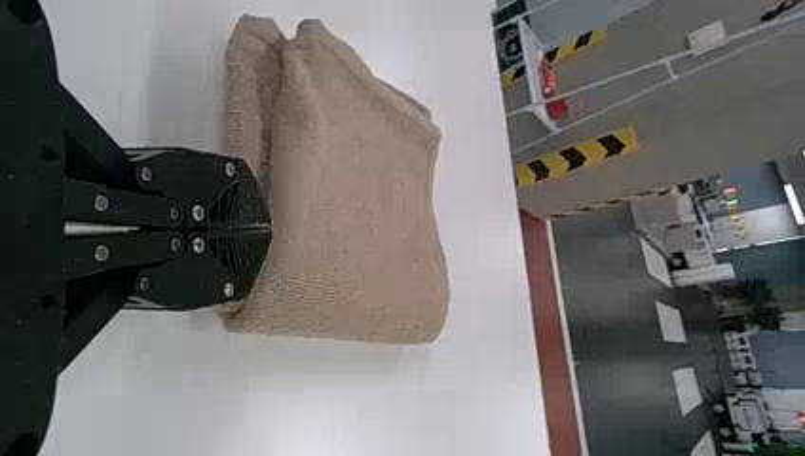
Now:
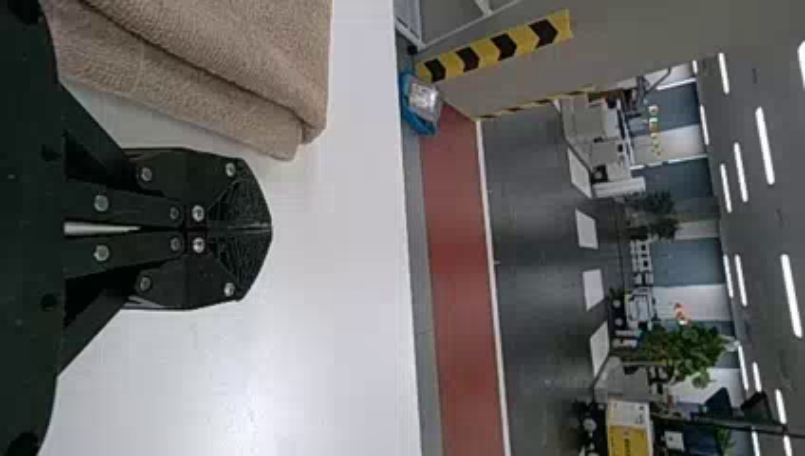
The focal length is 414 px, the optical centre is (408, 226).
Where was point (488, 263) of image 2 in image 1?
[568, 363]
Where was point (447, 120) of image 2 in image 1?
hidden
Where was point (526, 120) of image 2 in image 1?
[594, 213]
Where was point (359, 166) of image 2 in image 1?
[508, 339]
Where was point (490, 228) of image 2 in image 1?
[567, 326]
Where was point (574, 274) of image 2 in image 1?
[662, 374]
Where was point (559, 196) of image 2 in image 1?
[635, 288]
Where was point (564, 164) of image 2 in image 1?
[639, 255]
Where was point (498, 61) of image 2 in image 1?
[568, 171]
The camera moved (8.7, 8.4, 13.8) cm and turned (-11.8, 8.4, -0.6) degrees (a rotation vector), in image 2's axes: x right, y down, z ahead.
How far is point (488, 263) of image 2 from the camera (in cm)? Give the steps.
Match in image 1: (568, 363)
Lens distortion: small
Without the rotation = (568, 363) rotated by (11.8, -8.4, 0.6) degrees = (495, 271)
Disparity in y = 271 - 263 = 8 px, too small to triangulate
Depth by eye: about 299.1 cm
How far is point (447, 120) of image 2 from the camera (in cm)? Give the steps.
Match in image 1: hidden, so can't triangulate
Depth by eye: about 267.7 cm
